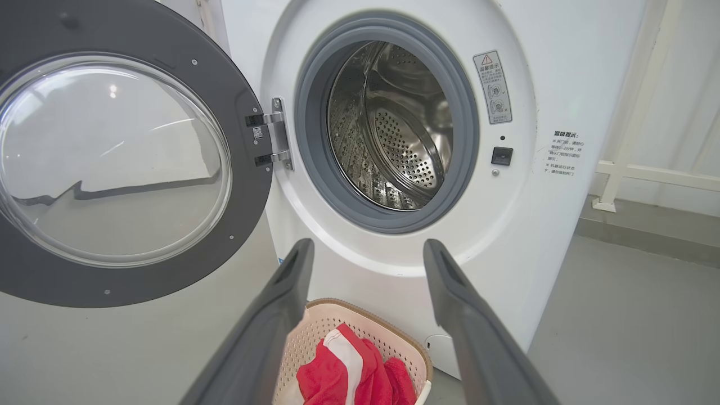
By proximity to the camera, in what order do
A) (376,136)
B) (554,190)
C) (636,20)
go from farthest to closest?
(376,136) > (554,190) > (636,20)

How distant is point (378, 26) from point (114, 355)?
33.61 inches

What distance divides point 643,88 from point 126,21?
49.00 inches

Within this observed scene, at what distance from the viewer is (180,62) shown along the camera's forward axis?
378mm

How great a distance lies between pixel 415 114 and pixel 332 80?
298 mm

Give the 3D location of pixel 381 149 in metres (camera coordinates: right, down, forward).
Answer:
(0.061, -0.219, 0.796)

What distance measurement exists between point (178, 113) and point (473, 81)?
1.307ft

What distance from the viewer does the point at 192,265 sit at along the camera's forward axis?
0.473m

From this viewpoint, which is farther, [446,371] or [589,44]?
[446,371]

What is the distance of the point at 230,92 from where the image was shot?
1.415 ft

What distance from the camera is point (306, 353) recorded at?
21.94 inches

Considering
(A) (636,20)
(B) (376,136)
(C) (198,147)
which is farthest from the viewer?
(B) (376,136)

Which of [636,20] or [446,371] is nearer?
[636,20]

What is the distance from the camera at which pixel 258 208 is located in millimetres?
525

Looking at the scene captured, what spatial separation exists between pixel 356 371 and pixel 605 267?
2.763ft

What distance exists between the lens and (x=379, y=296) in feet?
1.770

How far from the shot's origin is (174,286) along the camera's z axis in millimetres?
462

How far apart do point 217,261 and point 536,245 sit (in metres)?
0.504

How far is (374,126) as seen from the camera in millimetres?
785

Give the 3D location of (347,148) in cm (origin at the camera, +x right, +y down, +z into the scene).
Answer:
(-3.2, -20.5, 73.0)

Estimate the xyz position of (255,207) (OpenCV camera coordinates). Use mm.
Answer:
(-197, -35, 520)

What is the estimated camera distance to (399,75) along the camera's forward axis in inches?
26.92
